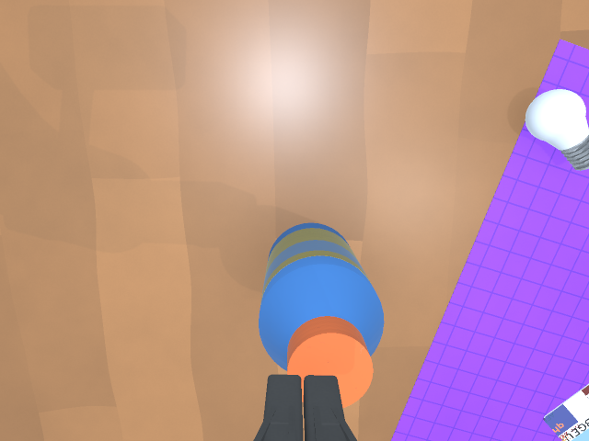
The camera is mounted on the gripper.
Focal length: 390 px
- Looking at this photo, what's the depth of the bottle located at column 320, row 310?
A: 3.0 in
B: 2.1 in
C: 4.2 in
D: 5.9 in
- D
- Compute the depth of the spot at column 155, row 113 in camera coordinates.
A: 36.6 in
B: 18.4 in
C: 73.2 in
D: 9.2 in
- D
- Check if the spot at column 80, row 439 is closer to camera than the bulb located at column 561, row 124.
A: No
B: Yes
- A
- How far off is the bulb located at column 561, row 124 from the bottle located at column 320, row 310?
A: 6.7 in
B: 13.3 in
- A
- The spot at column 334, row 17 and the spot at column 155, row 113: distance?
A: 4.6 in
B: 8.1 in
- A
